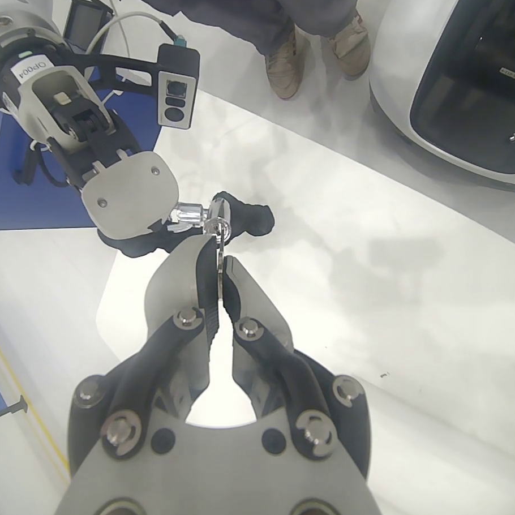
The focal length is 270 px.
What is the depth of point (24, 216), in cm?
61.9
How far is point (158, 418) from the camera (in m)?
0.064
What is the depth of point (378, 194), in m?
0.330
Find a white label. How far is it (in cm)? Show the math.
Location: (35, 63)
Endpoints: (14, 75), (48, 58)
Apparent size = √((48 − 14)² + (75 − 58)²) = 38 px
Physical size ≈ 2.5 cm
Distance = focal length × physical size ÷ apparent size = 270 × 2.5 ÷ 38 = 17.8 cm
